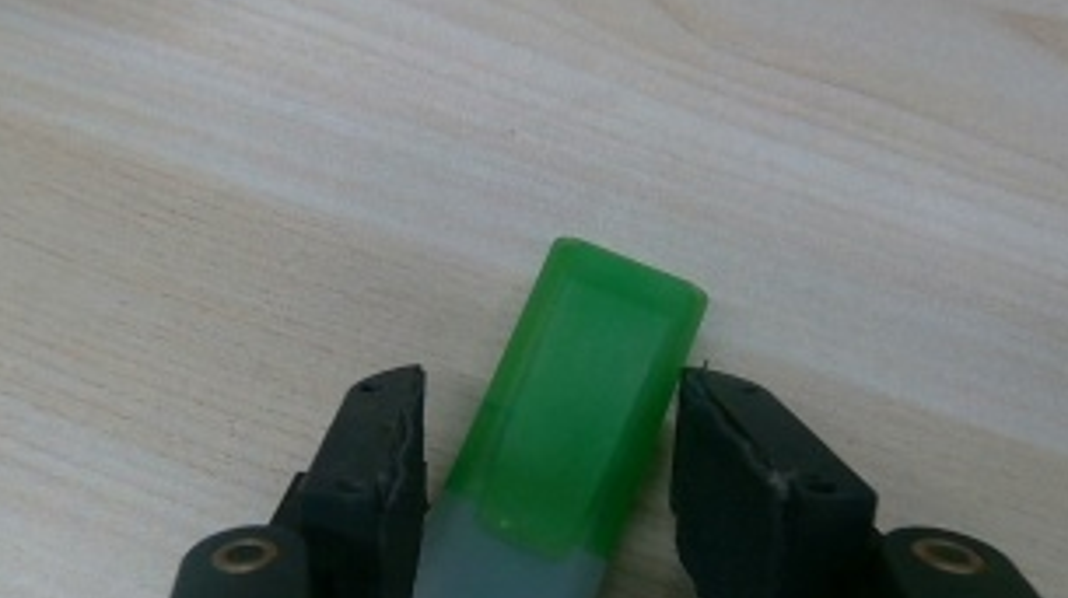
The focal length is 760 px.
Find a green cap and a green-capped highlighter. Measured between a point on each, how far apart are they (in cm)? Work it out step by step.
Green cap: at (562, 438), depth ≈ 10.2 cm
Green-capped highlighter: at (530, 512), depth ≈ 10.1 cm
Gap across the image ≈ 1.1 cm
Depth gap = 10.2 - 10.1 = 0.1 cm
Total distance = √(gap across the image² + depth gap²) = √(1.1² + 0.1²) = 1.1 cm
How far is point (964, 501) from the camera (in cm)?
11.1
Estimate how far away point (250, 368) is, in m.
0.121
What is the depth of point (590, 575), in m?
0.100
